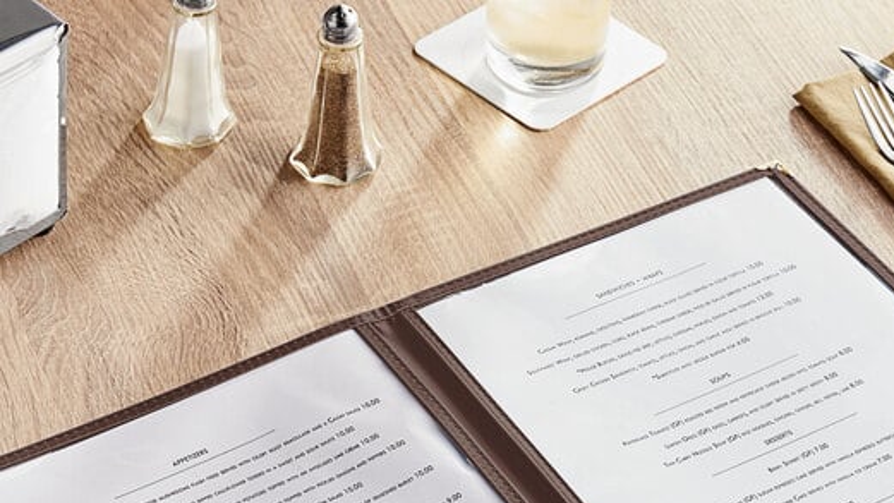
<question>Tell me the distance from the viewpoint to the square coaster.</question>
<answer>about 1.26 metres</answer>
